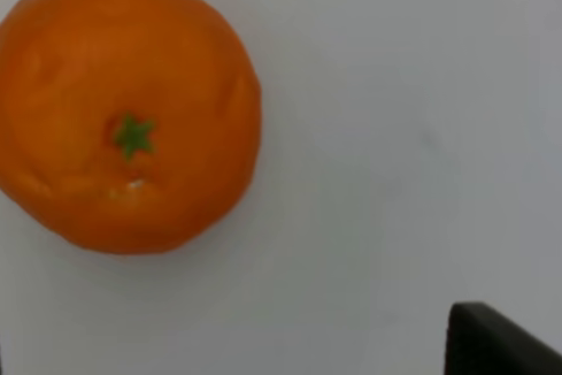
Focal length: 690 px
how far ahead of the gripper tips is the orange along its axis
Answer in a sentence.
Measured along the approach axis, the fingertips are short of the orange by 4.5 centimeters.
Relative to where the hand is now, is the orange left or right? Answer in a sentence.
Relative to my fingers, the orange is on my left.
Which one, up or down in the camera frame, makes the tool point straight at the orange? Answer in a sentence.
To point straight at the orange, the robot's hand shifts in its camera picture up.
